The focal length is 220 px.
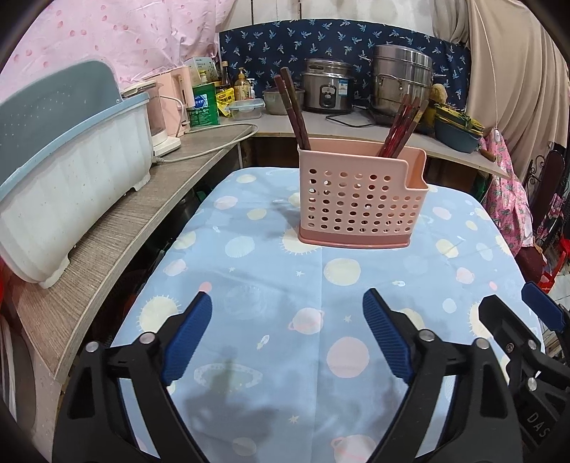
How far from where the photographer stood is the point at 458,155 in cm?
60.4

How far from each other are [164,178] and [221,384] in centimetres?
39.2

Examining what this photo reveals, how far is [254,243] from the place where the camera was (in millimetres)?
337

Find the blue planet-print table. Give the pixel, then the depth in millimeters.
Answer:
(270, 285), 279 millimeters

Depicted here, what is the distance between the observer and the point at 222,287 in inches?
10.94

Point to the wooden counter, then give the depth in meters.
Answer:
(142,199), 0.340 meters

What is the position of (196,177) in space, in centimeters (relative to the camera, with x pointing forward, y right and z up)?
(40.3, -17.8, 10.6)

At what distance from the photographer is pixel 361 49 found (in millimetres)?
796

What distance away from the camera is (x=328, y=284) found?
275mm

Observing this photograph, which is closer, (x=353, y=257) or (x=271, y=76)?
(x=353, y=257)

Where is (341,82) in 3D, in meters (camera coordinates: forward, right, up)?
(0.761, 0.238, 0.638)

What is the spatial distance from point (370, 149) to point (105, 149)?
410mm

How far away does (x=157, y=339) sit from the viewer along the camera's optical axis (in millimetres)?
65

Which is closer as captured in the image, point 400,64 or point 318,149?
point 318,149

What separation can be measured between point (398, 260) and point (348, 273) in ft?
0.28

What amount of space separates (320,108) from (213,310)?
35.77 inches

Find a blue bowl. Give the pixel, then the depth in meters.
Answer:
(457,130), 0.576 meters

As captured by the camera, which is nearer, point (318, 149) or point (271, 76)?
point (318, 149)

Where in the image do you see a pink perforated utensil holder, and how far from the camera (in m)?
[356,199], 0.272 m

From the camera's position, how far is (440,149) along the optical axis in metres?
0.62

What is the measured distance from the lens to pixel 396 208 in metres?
0.27
